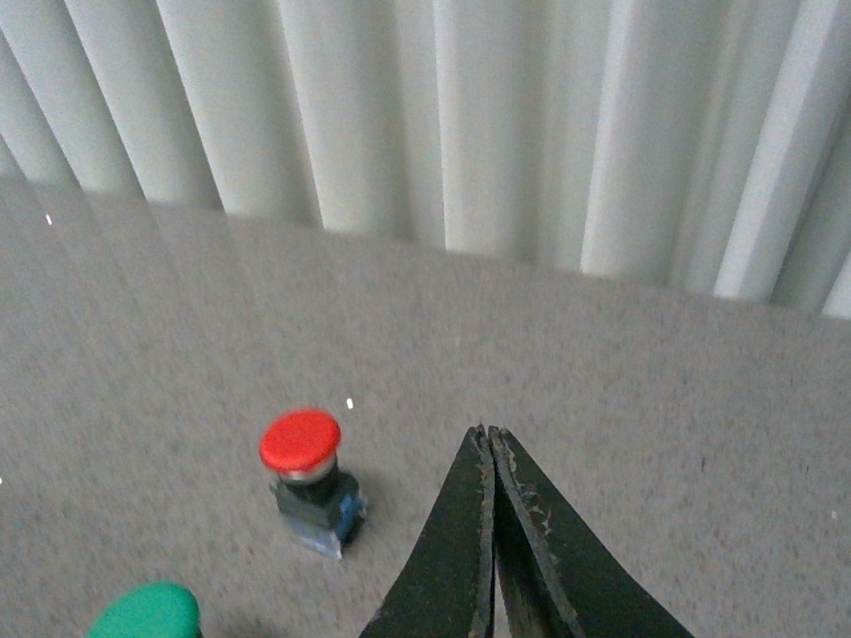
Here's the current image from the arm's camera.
Tell me how wide the red button seen at (x=302, y=437) is. Report lengths in centimetres.
3.7
Next, the distance between the red button seen at (x=302, y=437) and the green button seen at (x=157, y=610). Report lengths in centimetres.
8.7
